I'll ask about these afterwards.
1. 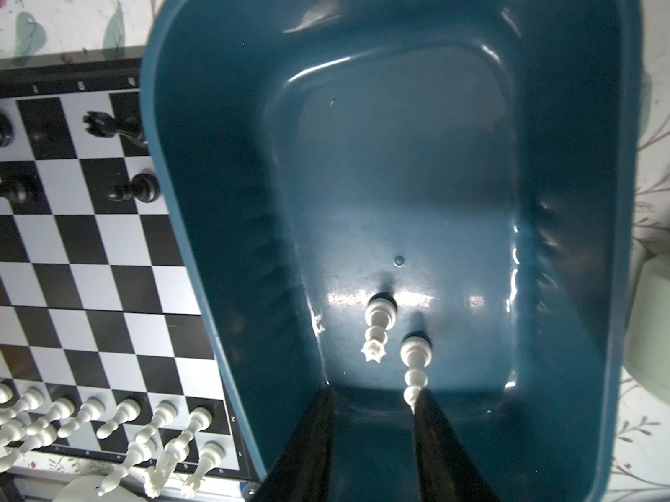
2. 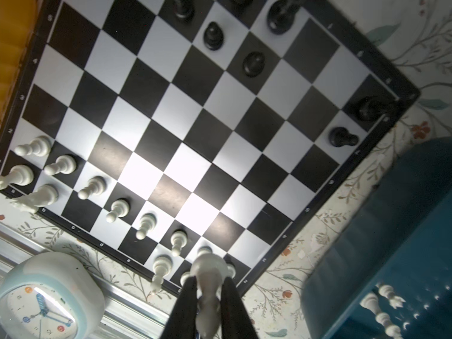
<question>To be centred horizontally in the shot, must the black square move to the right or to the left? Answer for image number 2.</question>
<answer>Left</answer>
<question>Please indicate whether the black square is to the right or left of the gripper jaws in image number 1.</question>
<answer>Left</answer>
